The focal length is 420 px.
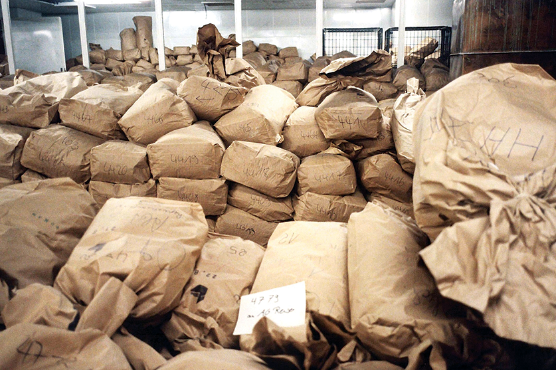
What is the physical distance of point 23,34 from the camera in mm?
5370

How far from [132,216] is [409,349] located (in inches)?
33.0

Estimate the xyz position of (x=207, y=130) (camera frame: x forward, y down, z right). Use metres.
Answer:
(2.03, -0.26, -0.33)

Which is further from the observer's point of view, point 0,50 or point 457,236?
point 0,50

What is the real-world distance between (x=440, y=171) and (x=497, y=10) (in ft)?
7.01

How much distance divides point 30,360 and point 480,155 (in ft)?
3.18

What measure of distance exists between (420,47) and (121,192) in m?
3.24

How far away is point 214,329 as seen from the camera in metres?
1.12

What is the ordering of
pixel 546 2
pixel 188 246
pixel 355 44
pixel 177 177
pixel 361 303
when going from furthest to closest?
pixel 355 44, pixel 546 2, pixel 177 177, pixel 188 246, pixel 361 303

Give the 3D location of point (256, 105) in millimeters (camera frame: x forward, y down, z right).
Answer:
(2101, -391, -107)

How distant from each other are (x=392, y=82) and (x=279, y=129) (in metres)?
1.68

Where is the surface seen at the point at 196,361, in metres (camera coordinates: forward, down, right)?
(0.85, 0.35, -0.16)

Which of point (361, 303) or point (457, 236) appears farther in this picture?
point (361, 303)

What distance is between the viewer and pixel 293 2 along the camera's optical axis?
5445mm

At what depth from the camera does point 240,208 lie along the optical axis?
2.07 metres

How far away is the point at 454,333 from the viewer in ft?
2.81

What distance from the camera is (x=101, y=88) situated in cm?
224

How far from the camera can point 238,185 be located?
2070 mm

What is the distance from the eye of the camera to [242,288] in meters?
1.23

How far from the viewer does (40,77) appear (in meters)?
2.42

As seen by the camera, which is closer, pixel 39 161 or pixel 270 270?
pixel 270 270

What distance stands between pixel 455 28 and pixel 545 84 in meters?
2.05

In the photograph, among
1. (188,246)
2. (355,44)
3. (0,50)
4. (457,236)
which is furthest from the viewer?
(0,50)
